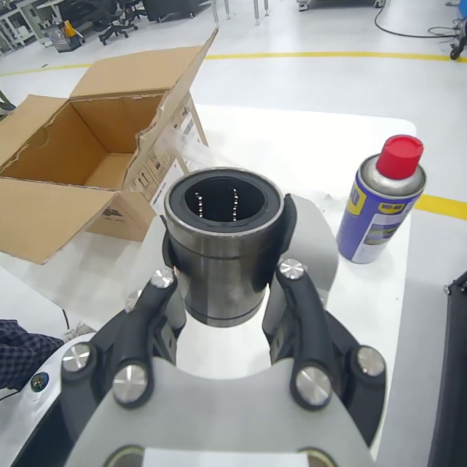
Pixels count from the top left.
Q: Is the red cap at (401, 151) to the left or right of the cardboard box at (88, 160) in the image?
A: right
Q: Is the red cap at (401, 151) less wide than 8 centimetres? Answer yes or no.
A: yes
Q: Okay, so there's the cardboard box at (88, 160). Is the red cap at (401, 151) closer to the camera than that, or farther?
A: closer
